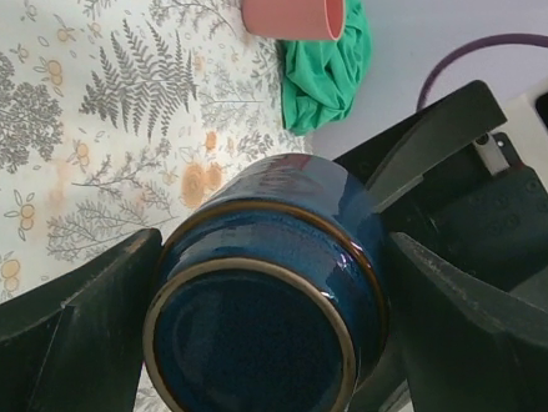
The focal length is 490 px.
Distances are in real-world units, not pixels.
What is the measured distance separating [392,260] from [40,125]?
267 millimetres

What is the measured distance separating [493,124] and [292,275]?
5.37 inches

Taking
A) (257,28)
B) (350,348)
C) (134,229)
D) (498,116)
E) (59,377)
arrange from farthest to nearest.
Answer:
1. (257,28)
2. (134,229)
3. (498,116)
4. (350,348)
5. (59,377)

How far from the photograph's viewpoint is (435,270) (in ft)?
0.352

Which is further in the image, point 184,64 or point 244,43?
point 244,43

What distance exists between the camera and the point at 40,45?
0.308 m

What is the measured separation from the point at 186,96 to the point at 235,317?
38.8 centimetres

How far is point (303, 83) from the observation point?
2.175ft

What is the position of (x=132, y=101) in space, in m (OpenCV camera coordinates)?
(-0.115, -0.085, 0.395)

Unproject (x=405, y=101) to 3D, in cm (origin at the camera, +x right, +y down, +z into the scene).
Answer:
(21.9, -17.4, 80.8)

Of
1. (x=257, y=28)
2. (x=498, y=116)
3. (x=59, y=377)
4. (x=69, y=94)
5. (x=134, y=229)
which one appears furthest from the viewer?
(x=257, y=28)

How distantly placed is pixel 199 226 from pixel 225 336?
0.087 ft

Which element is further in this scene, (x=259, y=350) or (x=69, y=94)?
(x=69, y=94)

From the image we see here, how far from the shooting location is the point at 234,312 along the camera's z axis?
107 mm

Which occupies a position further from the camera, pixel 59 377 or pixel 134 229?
pixel 134 229

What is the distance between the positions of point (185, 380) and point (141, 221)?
1.047ft

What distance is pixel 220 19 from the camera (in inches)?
20.24

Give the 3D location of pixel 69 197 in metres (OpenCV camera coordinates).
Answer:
(-0.143, -0.006, 0.341)

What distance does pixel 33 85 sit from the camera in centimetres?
30.5

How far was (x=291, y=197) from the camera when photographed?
12.1 cm

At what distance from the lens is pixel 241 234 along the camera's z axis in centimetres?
11.0

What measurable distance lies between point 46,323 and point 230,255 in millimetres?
37

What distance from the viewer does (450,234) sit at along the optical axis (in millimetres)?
217
